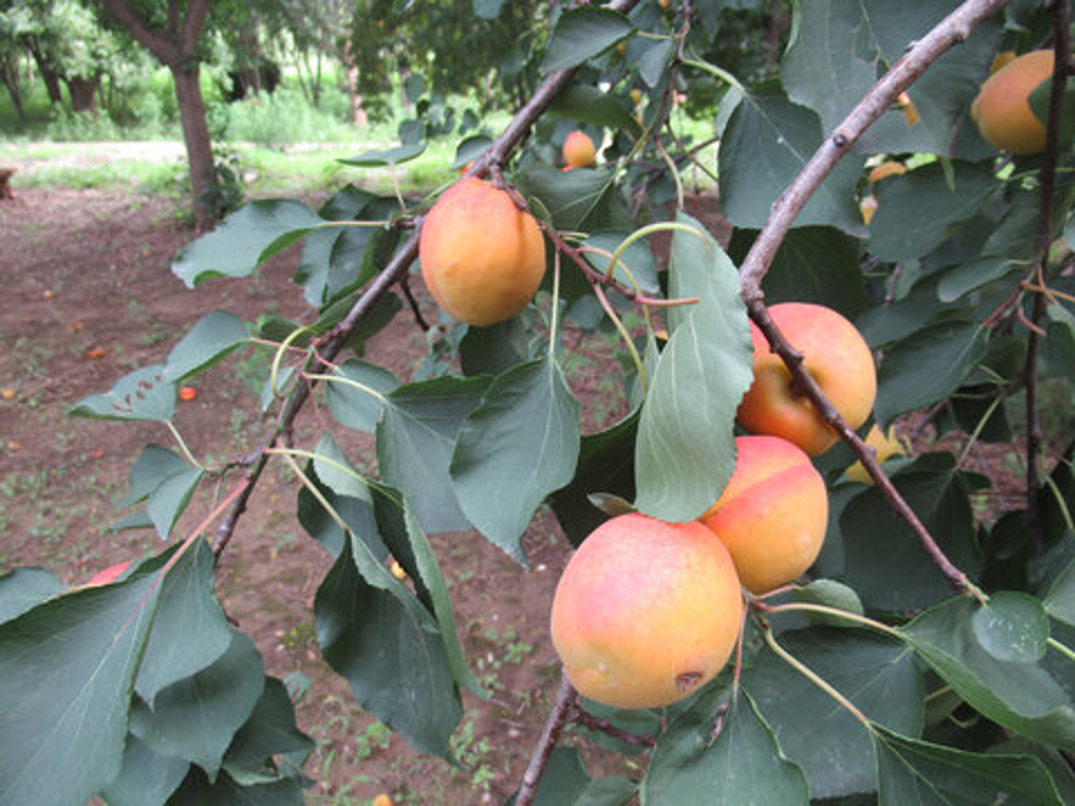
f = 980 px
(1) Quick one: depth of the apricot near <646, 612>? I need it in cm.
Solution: 24.6
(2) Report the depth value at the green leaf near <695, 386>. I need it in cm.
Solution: 24.7
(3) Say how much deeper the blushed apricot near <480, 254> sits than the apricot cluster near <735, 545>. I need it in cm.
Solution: 6.4
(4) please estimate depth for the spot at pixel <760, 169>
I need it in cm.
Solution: 38.4
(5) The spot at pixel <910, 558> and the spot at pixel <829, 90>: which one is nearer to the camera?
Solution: spot at pixel <829, 90>
